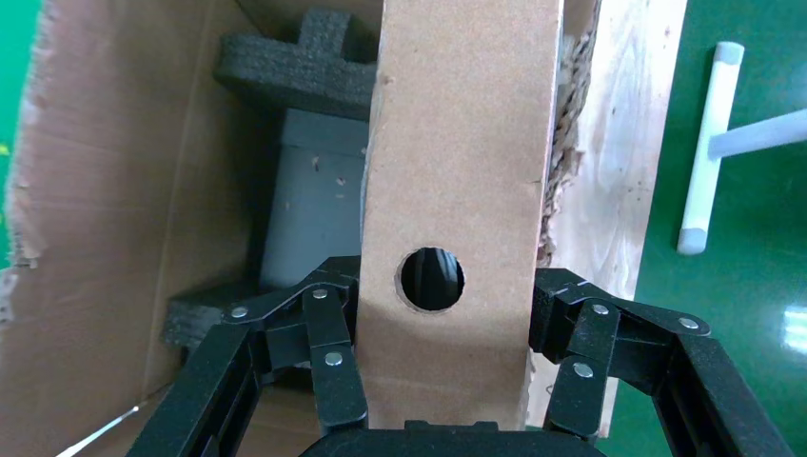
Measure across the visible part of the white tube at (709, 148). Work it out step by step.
Physical span ~ 26.0 cm
Opposite edges: (689, 254), (731, 43)
Span in the image = sqrt((731 - 689)**2 + (254 - 43)**2) = 215 px
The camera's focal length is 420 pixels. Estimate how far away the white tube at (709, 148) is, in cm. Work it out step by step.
Distance = focal length * physical span / span in the image = 420 * 26.0 / 215 = 50.8 cm
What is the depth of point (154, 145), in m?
0.333
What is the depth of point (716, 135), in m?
0.496
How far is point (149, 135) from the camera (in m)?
0.326
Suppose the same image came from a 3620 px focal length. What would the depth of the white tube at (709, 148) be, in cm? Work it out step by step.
Distance = focal length * physical span / span in the image = 3620 * 26.0 / 215 = 437.8 cm
